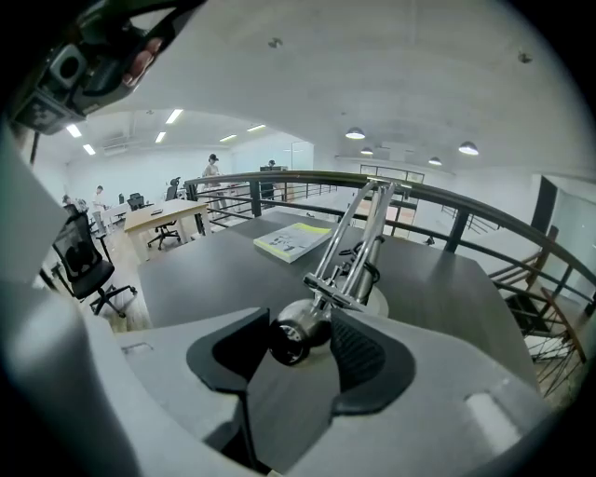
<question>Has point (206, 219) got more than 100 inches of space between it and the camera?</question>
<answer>No</answer>
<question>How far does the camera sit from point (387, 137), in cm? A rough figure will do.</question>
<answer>The depth is 452 centimetres.</answer>
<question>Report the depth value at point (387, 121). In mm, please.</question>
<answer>I'd estimate 3596 millimetres.</answer>
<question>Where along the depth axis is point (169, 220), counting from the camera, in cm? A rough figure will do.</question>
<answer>The camera is 95 centimetres from point (169, 220).</answer>
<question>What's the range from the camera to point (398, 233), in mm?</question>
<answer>I'd say 7198 millimetres.</answer>
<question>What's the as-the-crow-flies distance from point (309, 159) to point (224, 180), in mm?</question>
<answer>About 4451 millimetres.</answer>
